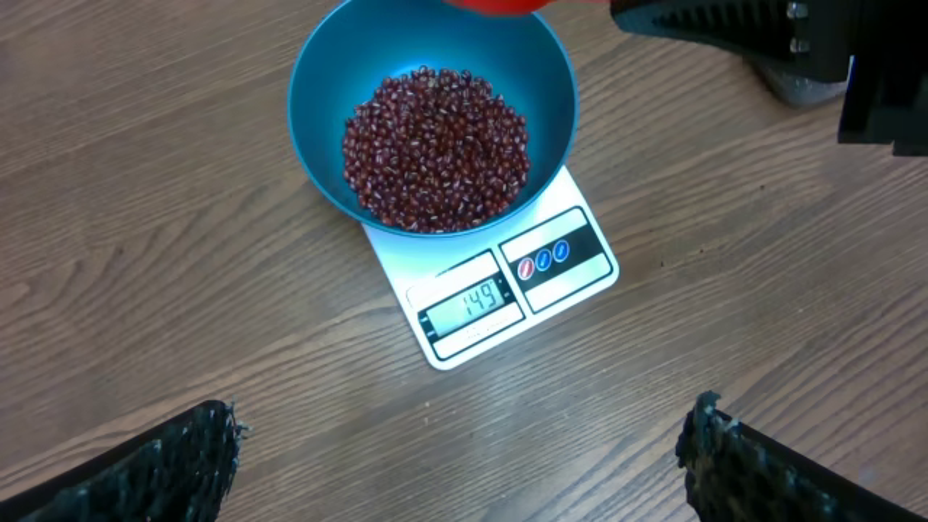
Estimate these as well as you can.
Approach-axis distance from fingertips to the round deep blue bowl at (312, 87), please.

236 millimetres.

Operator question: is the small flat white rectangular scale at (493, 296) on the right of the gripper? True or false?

True.

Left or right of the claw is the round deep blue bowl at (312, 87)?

Left.

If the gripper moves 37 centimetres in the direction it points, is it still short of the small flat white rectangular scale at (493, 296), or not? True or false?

False.

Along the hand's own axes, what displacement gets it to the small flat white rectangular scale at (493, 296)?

Right by 20 millimetres, then down by 96 millimetres, then forward by 218 millimetres.

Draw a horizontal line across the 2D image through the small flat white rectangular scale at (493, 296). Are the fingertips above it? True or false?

False.

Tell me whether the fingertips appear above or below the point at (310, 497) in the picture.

Above.

